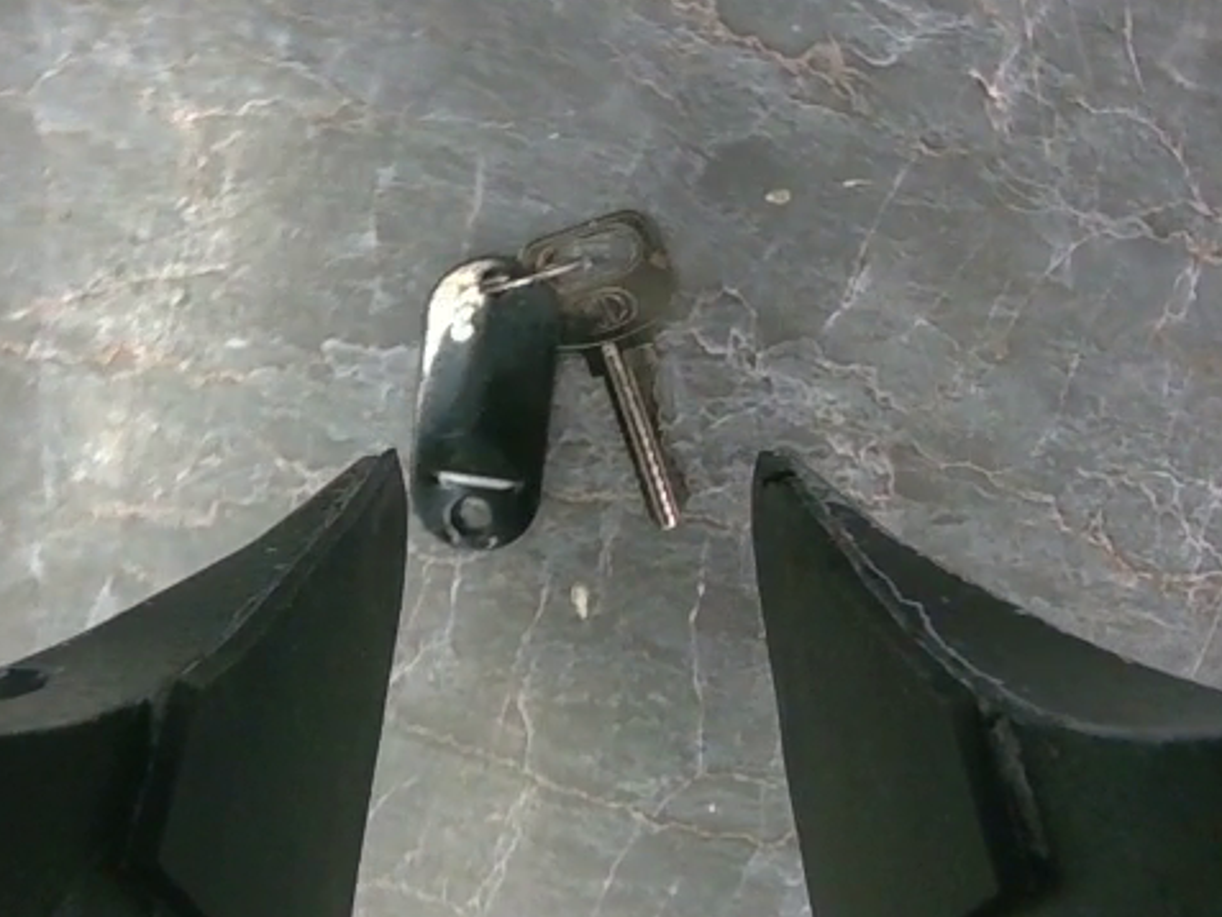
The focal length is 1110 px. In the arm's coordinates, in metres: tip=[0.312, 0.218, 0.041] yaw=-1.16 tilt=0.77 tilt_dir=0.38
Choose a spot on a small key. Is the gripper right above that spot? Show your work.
Small key: pixel (605, 259)
Where the gripper would land: (574, 432)
Offset right in the image ≈ 0.005 m
Offset up in the image ≈ 0.028 m
Image right, in the arm's axes = (cos(yaw), sin(yaw)) = (cos(-1.16), sin(-1.16)) = (0.399, -0.917)
Image up, in the arm's axes = (-sin(yaw), cos(yaw)) = (0.917, 0.399)
Move = offset right * image right + offset up * image up = 0.005 * (0.399, -0.917) + 0.028 * (0.917, 0.399) = (0.028, 0.007) m
Goal = tip + move = (0.312, 0.218) + (0.028, 0.007) = (0.340, 0.225) m
Distance to move = sqrt(0.028^2 + 0.007^2) = 0.029 m
Lined up (within 0.02 m)? 0.029 >= 0.02, so no
